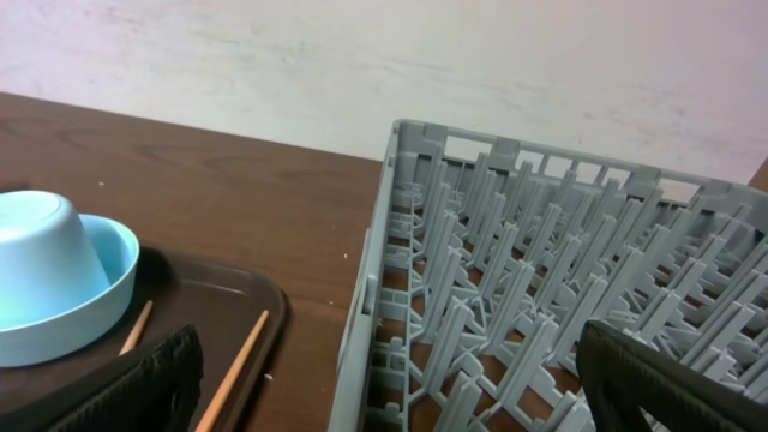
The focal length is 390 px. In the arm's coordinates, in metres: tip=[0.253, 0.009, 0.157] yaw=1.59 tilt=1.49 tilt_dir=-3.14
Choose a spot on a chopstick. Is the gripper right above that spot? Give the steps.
Chopstick: at (220, 397)
Going straight down, the gripper lands: below the image
Error right in the image ≈ -0.079 m
Error up in the image ≈ 0.090 m
Image right, in the arm's axes = (cos(yaw), sin(yaw)) = (cos(1.59), sin(1.59)) = (-0.019, 1.000)
Image up, in the arm's axes = (-sin(yaw), cos(yaw)) = (-1.000, -0.019)
Move = error right × image right + error up × image up = -0.079 × (-0.019, 1.000) + 0.090 × (-1.000, -0.019) = (-0.088, -0.081) m
New position = tip + move = (0.253, 0.009) + (-0.088, -0.081) = (0.165, -0.072) m
Distance to move = √((-0.088)² + (-0.081)²) = 0.120 m
Lined up (within 0.02 m)? 0.120 ≥ 0.02, so no
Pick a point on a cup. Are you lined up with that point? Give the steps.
Cup: at (52, 270)
Going straight down, the gripper lands: below the image
Error right in the image ≈ -0.188 m
Error up in the image ≈ 0.121 m
Image right, in the arm's axes = (cos(yaw), sin(yaw)) = (cos(1.59), sin(1.59)) = (-0.019, 1.000)
Image up, in the arm's axes = (-sin(yaw), cos(yaw)) = (-1.000, -0.019)
Move = error right × image right + error up × image up = -0.188 × (-0.019, 1.000) + 0.121 × (-1.000, -0.019) = (-0.117, -0.190) m
New position = tip + move = (0.253, 0.009) + (-0.117, -0.190) = (0.136, -0.181) m
Distance to move = √((-0.117)² + (-0.190)²) = 0.223 m
Lined up (within 0.02 m)? 0.223 ≥ 0.02, so no
